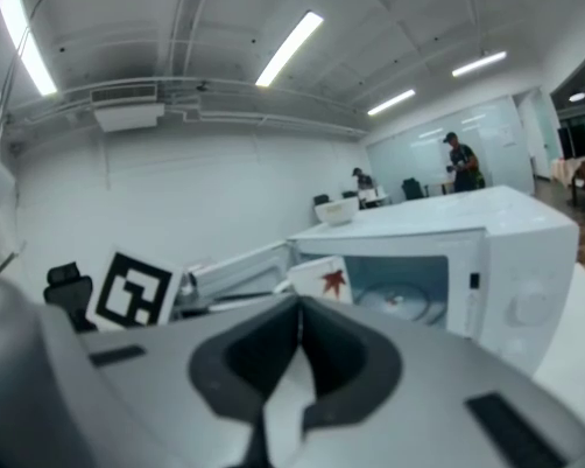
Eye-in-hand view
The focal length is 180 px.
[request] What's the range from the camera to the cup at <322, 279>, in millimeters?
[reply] 195 millimeters from the camera.
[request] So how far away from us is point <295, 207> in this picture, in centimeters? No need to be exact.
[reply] It's roughly 371 centimeters from the lens.
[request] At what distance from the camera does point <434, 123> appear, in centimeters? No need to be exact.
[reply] About 318 centimeters.
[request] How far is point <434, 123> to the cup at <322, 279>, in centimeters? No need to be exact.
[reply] Around 548 centimeters, point to point.
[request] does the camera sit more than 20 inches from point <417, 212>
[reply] No
